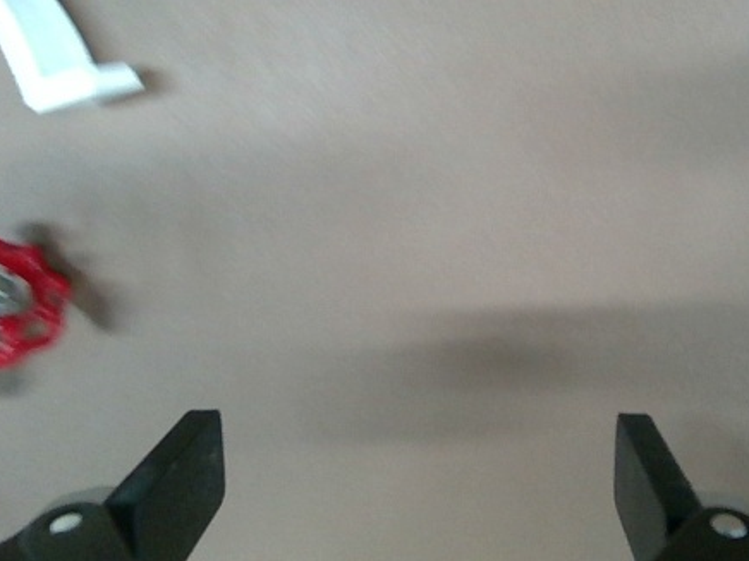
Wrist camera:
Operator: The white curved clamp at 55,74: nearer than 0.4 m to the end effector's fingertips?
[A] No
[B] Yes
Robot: B
